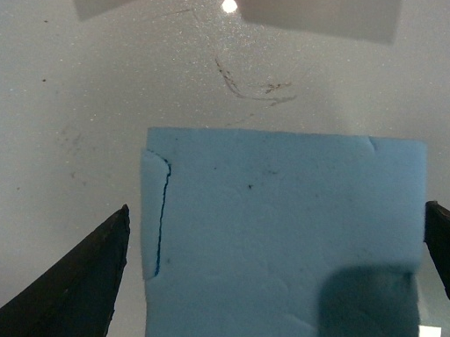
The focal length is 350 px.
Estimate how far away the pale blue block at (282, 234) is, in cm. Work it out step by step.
Real size ≈ 6.0 cm
Opposite edges: (141, 234), (424, 234)
Apparent size = 424 - 141 = 283 px
Distance from the camera = focal length × real size / apparent size = 350 × 6.0 / 283 = 7.4 cm
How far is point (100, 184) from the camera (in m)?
0.153
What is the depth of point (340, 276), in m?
0.071
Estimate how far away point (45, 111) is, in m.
0.161
